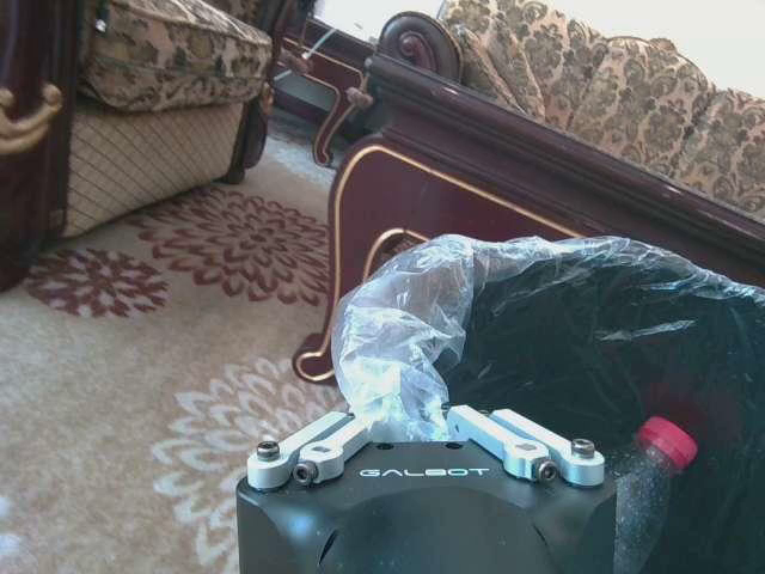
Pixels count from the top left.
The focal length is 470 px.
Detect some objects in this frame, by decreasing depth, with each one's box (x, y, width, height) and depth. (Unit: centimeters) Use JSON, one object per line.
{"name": "floral sofa", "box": [440, 0, 325, 221], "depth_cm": 210.4}
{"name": "floral sofa", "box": [0, 0, 295, 288], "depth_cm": 75.2}
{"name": "beige floral carpet", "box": [0, 126, 343, 448], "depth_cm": 70.9}
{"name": "floral armchair", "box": [294, 0, 471, 383], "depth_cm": 55.5}

